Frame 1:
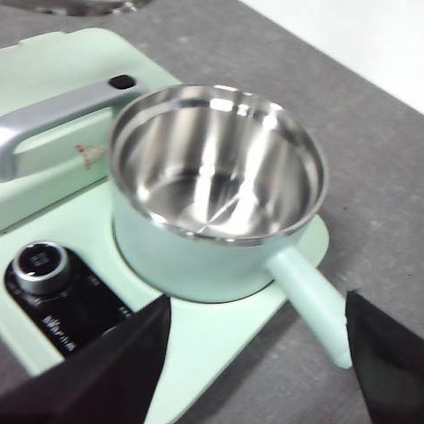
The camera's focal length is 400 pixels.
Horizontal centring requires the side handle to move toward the right.
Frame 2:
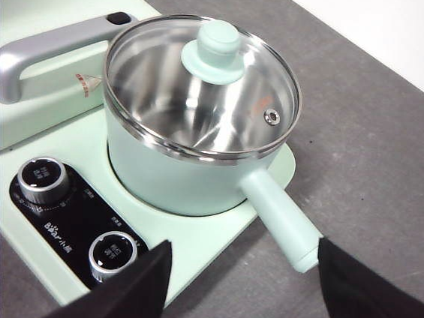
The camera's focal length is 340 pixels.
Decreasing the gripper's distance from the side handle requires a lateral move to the right.
